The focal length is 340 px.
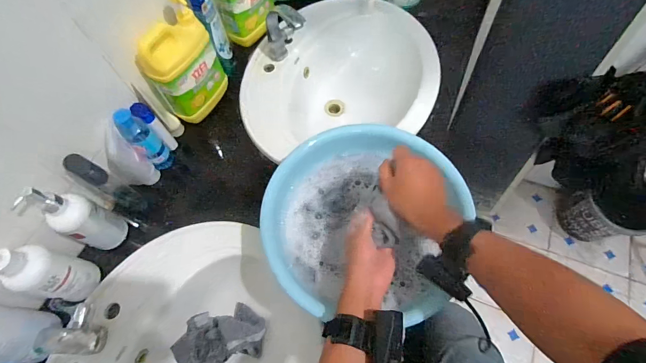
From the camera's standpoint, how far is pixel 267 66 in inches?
32.72

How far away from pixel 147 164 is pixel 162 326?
0.320 m

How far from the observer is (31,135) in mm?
551

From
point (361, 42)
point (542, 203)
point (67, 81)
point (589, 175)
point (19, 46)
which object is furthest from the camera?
point (542, 203)

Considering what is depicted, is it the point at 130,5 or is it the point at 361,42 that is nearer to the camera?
the point at 130,5

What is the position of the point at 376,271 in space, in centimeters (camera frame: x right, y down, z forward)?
(7.5, 12.7, 47.4)

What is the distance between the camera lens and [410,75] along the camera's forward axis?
2.848 ft

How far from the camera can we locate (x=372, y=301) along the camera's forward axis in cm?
45.6

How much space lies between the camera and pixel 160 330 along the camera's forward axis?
0.632 meters

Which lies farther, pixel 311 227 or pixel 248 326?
pixel 248 326

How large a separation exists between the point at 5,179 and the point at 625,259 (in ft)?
6.144

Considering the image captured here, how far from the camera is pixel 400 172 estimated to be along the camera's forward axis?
46.7cm

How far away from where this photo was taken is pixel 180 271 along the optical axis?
66.8 cm

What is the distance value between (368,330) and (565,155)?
3.300 feet

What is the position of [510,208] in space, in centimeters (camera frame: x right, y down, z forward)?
(77.4, 11.4, 139.2)

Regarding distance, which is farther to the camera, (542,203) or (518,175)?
(542,203)

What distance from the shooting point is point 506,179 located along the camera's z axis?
1.262 metres

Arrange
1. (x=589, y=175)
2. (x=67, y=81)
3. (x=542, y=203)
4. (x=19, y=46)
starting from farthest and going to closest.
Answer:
(x=542, y=203) > (x=589, y=175) > (x=67, y=81) > (x=19, y=46)

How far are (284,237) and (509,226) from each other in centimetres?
120.8

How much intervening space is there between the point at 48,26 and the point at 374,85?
2.265ft

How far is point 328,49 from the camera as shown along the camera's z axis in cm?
90.3

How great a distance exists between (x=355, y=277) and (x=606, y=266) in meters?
1.395

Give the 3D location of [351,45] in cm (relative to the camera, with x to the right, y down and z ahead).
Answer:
(7.5, -36.2, 89.6)
